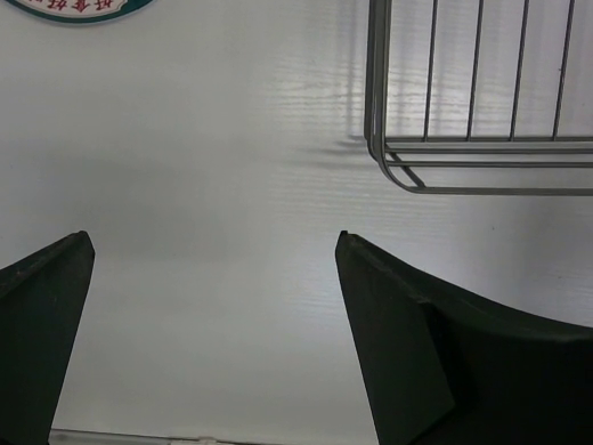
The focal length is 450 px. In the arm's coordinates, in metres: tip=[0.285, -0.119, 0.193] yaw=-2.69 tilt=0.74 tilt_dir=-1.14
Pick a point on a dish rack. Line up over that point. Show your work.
Dish rack: pixel (561, 164)
Going straight down, the gripper lands at: (219, 180)
Gap right in the picture ≈ 0.254 m
Gap up in the picture ≈ 0.010 m
Picture right, in the arm's axes = (cos(yaw), sin(yaw)) = (cos(-2.69), sin(-2.69)) = (-0.900, -0.436)
Picture up, in the arm's axes = (-sin(yaw), cos(yaw)) = (0.436, -0.900)
Move = gap right · picture right + gap up · picture up = 0.254 · (-0.900, -0.436) + 0.010 · (0.436, -0.900) = (-0.224, -0.120) m
New position = tip + move = (0.285, -0.119) + (-0.224, -0.120) = (0.061, -0.239) m
Length of the move = √((-0.224)² + (-0.120)²) = 0.254 m
Lined up to begin with (within 0.02 m)? 0.254 ≥ 0.02, so no
